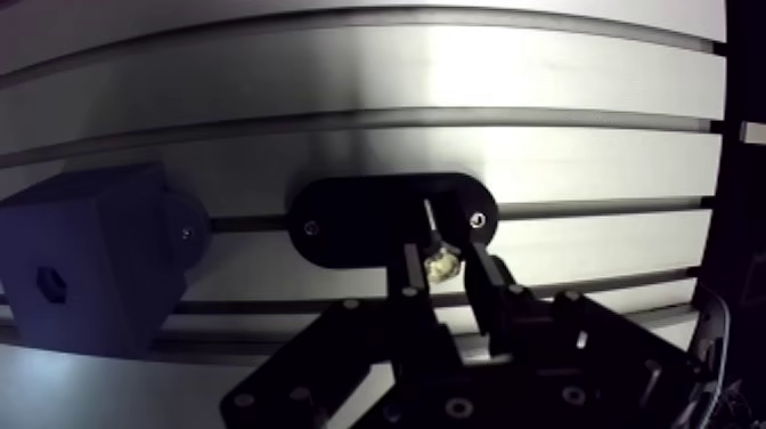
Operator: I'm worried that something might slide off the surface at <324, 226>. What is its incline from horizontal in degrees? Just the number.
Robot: 10
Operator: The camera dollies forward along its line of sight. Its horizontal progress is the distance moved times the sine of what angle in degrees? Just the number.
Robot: 19
